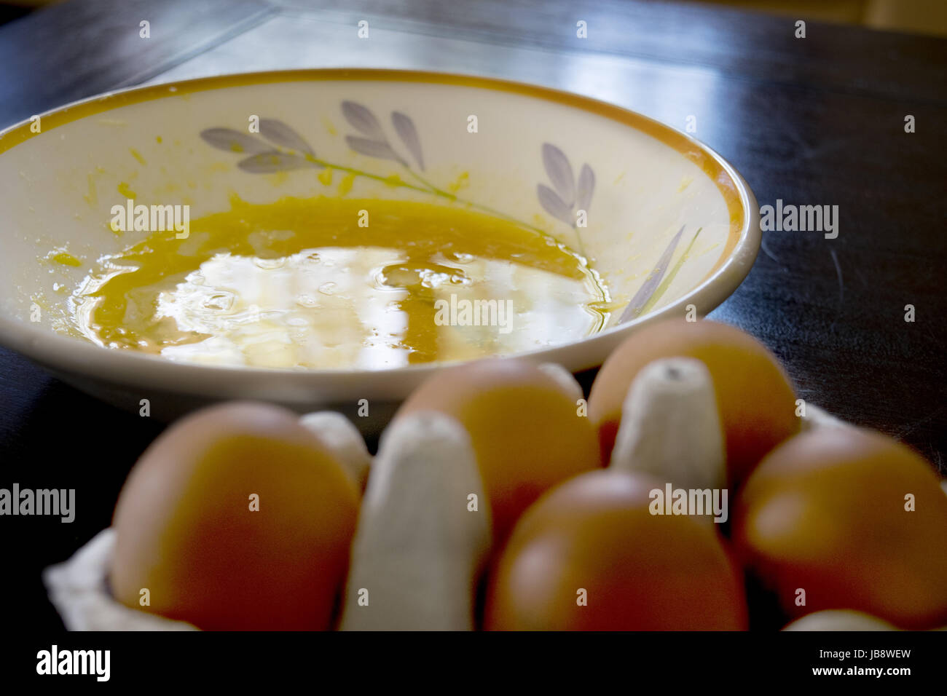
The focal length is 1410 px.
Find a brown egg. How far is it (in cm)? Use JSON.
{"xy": [613, 566], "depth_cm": 23.3}
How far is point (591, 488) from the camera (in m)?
0.240
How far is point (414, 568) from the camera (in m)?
0.241
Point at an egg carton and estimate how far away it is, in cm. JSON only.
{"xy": [446, 523], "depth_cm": 24.1}
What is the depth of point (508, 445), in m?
0.256
